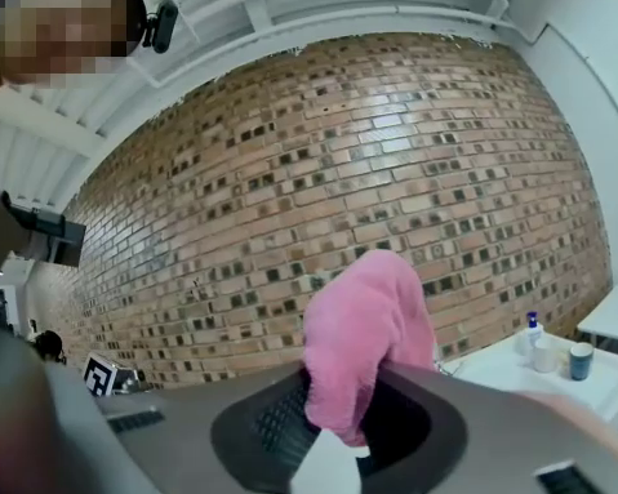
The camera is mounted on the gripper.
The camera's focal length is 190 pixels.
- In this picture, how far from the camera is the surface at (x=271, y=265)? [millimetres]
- Close to 705 mm.
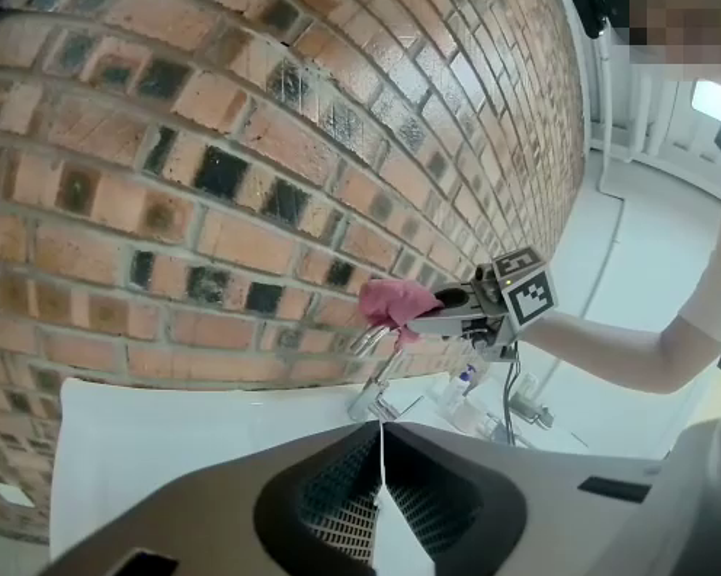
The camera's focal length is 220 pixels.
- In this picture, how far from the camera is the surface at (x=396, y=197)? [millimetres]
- Close to 330 mm.
